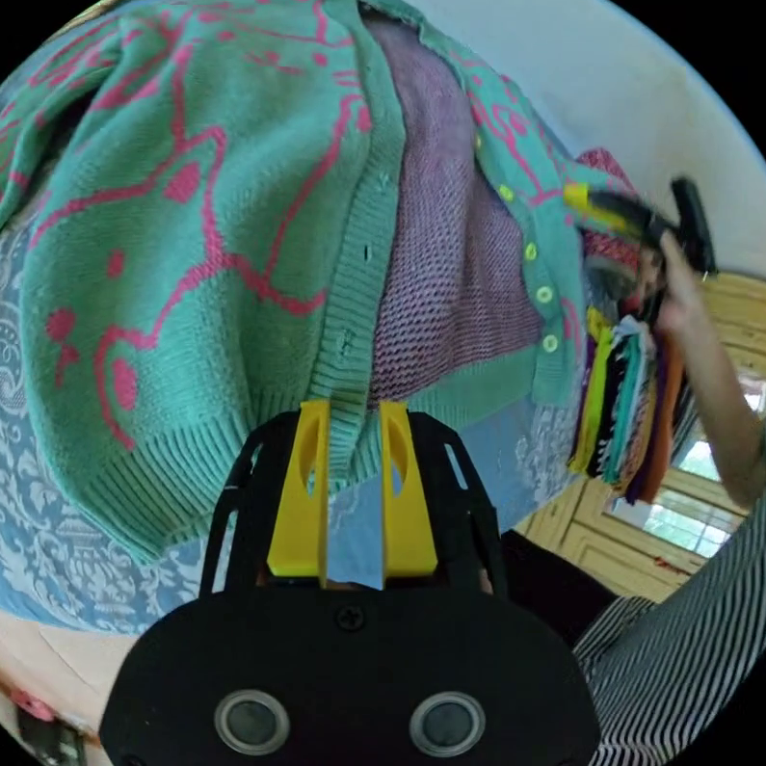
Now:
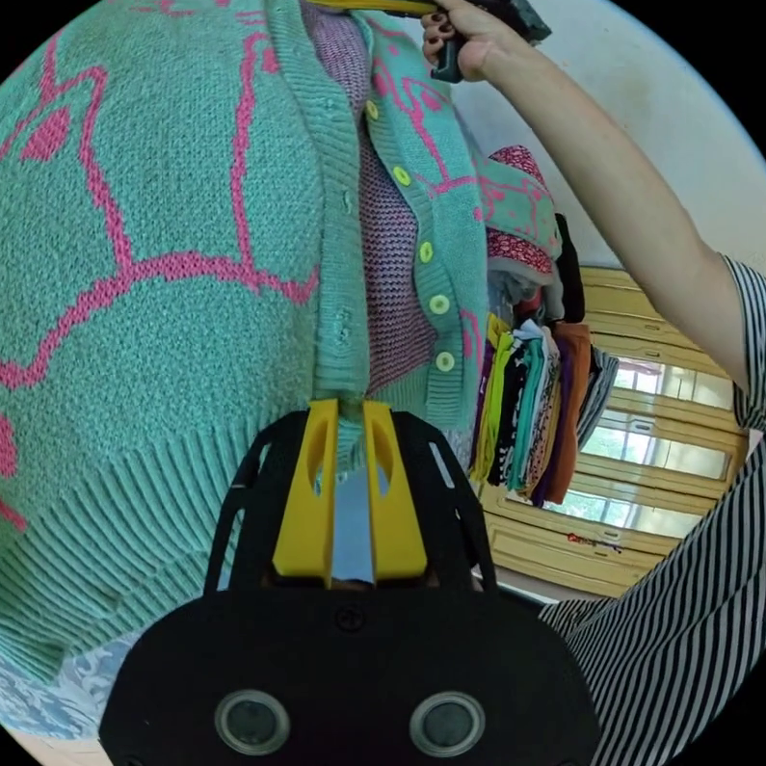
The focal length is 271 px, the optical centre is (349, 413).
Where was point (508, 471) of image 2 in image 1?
[605, 464]
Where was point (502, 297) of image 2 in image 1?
[604, 294]
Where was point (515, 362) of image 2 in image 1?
[615, 357]
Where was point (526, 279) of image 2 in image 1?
[622, 276]
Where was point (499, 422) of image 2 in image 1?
[600, 415]
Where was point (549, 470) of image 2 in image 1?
[643, 468]
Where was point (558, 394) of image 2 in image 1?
[654, 389]
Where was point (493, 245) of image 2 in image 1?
[590, 245]
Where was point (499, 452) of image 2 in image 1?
[599, 444]
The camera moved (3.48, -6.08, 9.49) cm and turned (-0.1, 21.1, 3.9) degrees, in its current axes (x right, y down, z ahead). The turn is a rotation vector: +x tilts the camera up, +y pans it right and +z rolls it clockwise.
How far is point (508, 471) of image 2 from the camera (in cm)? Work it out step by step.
In image 1: (605, 464)
Lens distortion: too large to triangulate
Depth by eye ≈ 65.3 cm
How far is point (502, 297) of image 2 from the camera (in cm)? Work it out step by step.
In image 1: (604, 294)
Lens distortion: too large to triangulate
Depth by eye ≈ 71.9 cm
